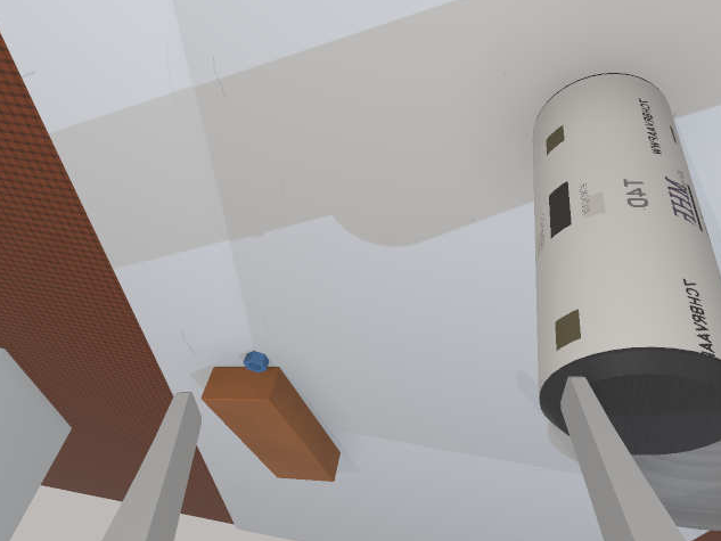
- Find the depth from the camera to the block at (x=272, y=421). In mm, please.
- It's roughly 449 mm from the lens.
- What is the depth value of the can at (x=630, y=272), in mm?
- Roughly 149 mm.
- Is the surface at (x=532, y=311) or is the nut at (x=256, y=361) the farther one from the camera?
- I'd go with the nut at (x=256, y=361).
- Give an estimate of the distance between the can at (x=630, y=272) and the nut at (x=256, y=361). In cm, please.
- Estimated: 32.1 cm.
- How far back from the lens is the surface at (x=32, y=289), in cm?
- It's 222.8 cm away.
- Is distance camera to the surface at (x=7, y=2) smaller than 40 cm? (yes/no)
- Yes
